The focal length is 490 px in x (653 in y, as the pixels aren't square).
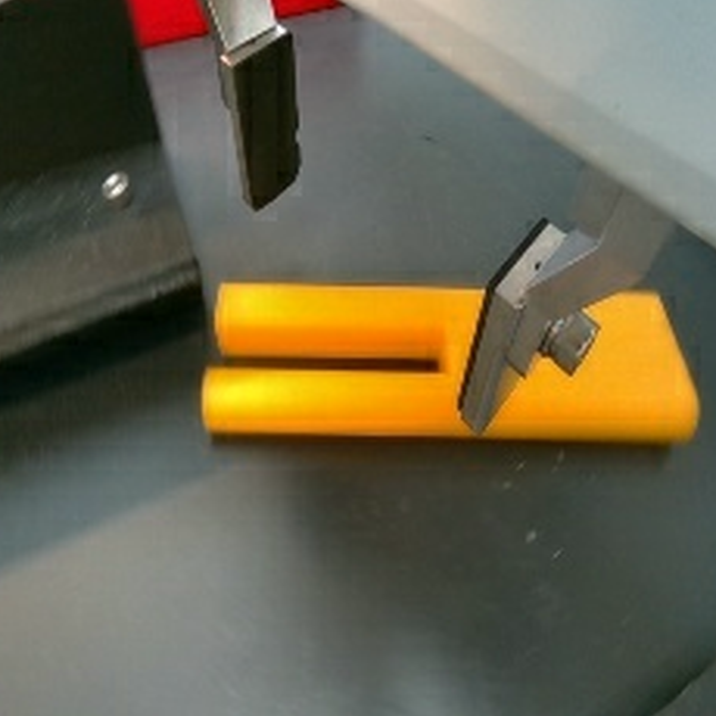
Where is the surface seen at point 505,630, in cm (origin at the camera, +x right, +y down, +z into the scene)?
(4.0, 5.5, 13.0)

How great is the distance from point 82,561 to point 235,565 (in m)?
0.043

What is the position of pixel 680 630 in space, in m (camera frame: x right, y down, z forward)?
(0.087, 0.055, 0.132)

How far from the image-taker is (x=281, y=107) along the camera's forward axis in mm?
160

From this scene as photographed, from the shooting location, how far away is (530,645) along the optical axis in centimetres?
12.8

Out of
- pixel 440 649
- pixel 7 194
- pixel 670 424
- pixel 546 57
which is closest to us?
pixel 546 57

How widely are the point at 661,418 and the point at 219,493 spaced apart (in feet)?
0.440

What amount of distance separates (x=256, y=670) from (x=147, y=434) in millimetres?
67

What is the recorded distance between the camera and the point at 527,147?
0.755ft

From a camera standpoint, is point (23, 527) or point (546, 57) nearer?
point (546, 57)

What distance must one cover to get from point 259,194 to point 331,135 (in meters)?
0.072

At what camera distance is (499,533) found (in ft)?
0.467

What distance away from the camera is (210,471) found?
0.148 m

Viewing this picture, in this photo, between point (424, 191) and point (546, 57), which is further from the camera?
point (424, 191)

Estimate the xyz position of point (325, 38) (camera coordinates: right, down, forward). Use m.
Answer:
(-0.018, -0.133, 0.271)

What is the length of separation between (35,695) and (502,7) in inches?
5.93

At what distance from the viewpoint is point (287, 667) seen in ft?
0.404

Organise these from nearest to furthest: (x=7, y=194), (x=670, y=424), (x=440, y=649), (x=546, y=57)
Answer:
(x=546, y=57)
(x=440, y=649)
(x=670, y=424)
(x=7, y=194)

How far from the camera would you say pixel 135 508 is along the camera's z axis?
141 mm

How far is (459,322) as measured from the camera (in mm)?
160

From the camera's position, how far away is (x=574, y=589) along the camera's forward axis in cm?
13.6

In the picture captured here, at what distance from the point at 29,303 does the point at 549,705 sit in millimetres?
189

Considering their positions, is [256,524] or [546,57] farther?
[256,524]
